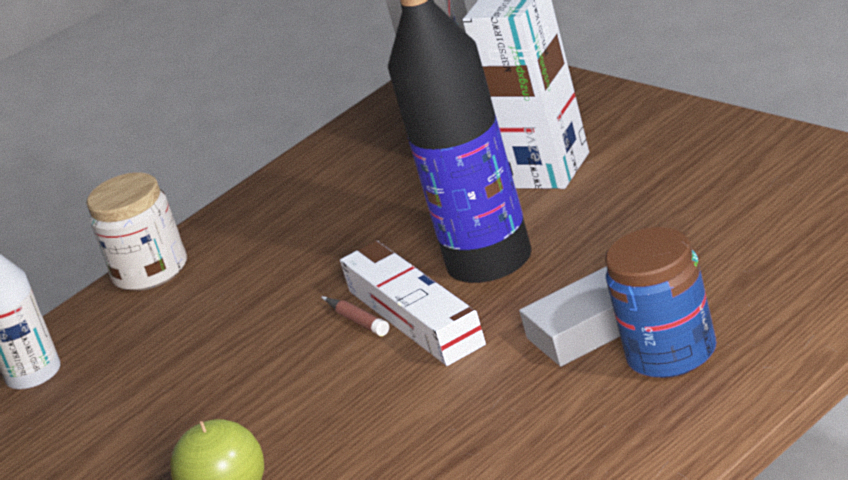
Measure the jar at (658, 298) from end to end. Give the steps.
Real size ≈ 13.5 cm
Opposite edges: (641, 229), (678, 375)
Size in the image = √((678 − 641)² + (375 − 229)²) = 151 px
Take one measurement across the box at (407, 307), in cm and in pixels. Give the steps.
Real size ≈ 5.7 cm
Opposite edges: (394, 325), (429, 279)
Size in the image = √((429 − 394)² + (325 − 279)²) = 58 px
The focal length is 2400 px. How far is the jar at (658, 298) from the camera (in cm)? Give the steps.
Depth = focal length × real size ÷ size in the image = 2400 × 13.5 ÷ 151 = 214.6 cm
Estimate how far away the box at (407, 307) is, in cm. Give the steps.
Depth = focal length × real size ÷ size in the image = 2400 × 5.7 ÷ 58 = 235.9 cm
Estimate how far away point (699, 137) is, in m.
2.501
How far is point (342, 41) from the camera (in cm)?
436.5
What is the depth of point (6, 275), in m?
2.364
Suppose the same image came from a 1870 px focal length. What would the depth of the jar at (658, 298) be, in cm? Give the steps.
Depth = focal length × real size ÷ size in the image = 1870 × 13.5 ÷ 151 = 167.2 cm
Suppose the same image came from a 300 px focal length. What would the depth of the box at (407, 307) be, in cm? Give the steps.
Depth = focal length × real size ÷ size in the image = 300 × 5.7 ÷ 58 = 29.5 cm
